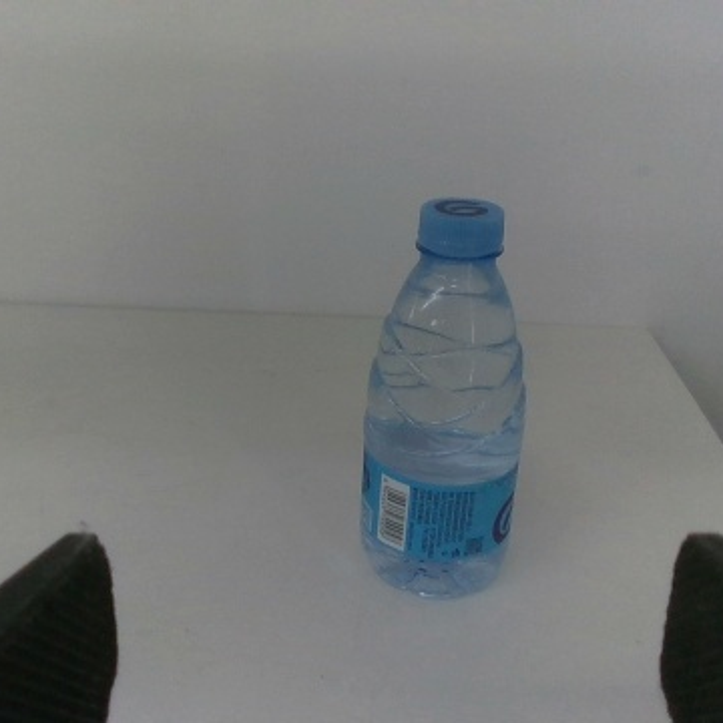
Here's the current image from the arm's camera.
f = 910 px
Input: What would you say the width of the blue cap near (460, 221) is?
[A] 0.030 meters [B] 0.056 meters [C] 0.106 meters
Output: [A] 0.030 meters
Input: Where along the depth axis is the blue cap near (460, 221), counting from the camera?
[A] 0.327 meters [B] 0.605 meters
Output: [A] 0.327 meters
